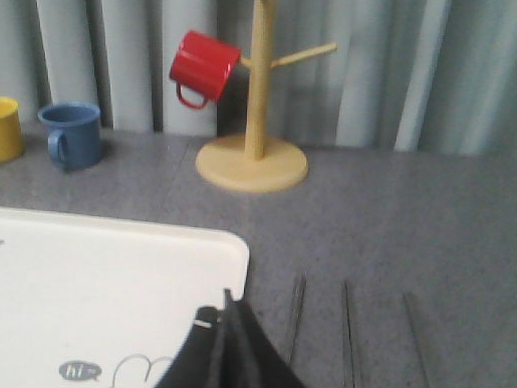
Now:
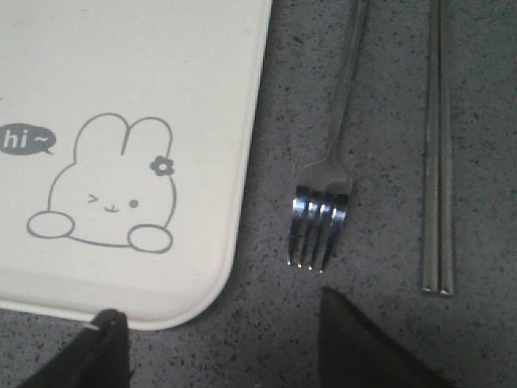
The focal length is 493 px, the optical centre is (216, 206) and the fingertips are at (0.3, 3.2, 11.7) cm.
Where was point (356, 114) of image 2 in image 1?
[299, 359]
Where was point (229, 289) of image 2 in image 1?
out of view
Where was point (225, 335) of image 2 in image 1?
out of view
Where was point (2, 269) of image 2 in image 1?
out of view
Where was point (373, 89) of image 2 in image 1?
[309, 343]
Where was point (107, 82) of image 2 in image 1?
[138, 335]
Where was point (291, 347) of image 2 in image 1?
out of view
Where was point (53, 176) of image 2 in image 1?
out of view
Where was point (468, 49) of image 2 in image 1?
[367, 322]
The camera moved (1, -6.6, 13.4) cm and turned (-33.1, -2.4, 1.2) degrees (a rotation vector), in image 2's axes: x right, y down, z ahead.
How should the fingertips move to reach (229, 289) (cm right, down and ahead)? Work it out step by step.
Match in image 1: out of view, so can't triangulate
Depth by eye ≈ 21.5 cm
Right of the camera = (x - centre x) * depth / focal length = (229 - 216) * 21.5 / 493 = 0.6 cm
Down from the camera = (y - centre y) * depth / focal length = (289 - 206) * 21.5 / 493 = 3.6 cm
From the fingertips = (right, down, depth) - fingertips = (0.6, 3.6, 21.5) - (0.3, 3.2, 11.7) = (0.3, 0.4, 9.8) cm
Would the fingertips close on that exact spot? no
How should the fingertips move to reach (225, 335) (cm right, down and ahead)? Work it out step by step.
Match in image 1: out of view, so can't triangulate
Depth by eye ≈ 20.7 cm
Right of the camera = (x - centre x) * depth / focal length = (225 - 216) * 20.7 / 493 = 0.4 cm
Down from the camera = (y - centre y) * depth / focal length = (335 - 206) * 20.7 / 493 = 5.4 cm
From the fingertips = (right, down, depth) - fingertips = (0.4, 5.4, 20.7) - (0.3, 3.2, 11.7) = (0.1, 2.2, 9.0) cm
Would the fingertips close on that exact spot? no
